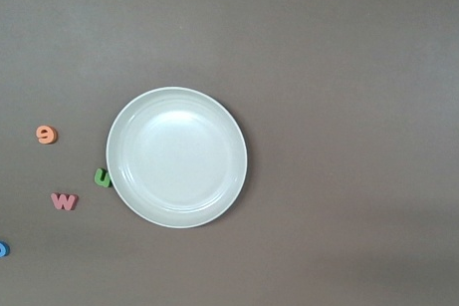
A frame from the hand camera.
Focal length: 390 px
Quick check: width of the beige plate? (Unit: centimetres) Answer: About 19.9 cm.
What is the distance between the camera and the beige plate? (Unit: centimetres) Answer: About 53.6 cm.
